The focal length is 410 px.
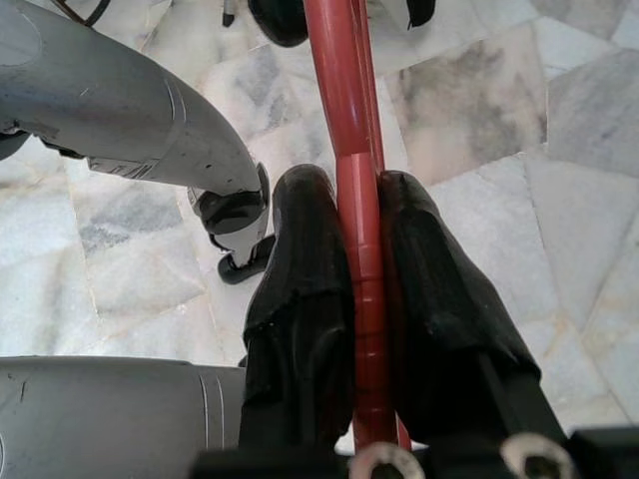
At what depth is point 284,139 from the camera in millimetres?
884

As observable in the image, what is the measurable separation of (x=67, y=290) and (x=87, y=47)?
0.773 metres

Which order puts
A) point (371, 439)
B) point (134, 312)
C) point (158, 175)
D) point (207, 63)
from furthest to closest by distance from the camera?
point (207, 63)
point (134, 312)
point (158, 175)
point (371, 439)

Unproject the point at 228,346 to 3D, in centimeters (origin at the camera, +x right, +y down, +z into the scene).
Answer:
(-18.0, 21.7, 76.2)

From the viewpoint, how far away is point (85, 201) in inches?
36.87

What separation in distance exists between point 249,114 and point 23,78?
0.716 m

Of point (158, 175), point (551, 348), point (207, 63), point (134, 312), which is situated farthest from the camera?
point (207, 63)

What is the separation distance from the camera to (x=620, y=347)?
666 mm

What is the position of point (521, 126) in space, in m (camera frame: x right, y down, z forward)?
(0.401, -0.215, 0.808)

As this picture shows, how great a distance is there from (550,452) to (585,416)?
0.741 meters

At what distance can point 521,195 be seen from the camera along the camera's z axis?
767mm

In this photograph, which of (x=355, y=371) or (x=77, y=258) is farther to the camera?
(x=77, y=258)

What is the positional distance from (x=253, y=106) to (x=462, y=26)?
50.9cm

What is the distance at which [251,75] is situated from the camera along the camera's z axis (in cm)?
96.0

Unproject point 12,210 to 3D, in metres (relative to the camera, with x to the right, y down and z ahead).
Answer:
(-0.758, -0.055, 0.969)

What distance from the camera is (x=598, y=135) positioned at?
780mm

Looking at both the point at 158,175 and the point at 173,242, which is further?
the point at 173,242

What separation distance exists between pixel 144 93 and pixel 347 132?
25.8cm

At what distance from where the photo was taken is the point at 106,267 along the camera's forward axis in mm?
865

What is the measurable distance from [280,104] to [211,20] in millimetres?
353

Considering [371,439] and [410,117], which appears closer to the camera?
[371,439]

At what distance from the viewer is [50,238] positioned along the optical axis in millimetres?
922

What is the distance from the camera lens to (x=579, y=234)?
730mm
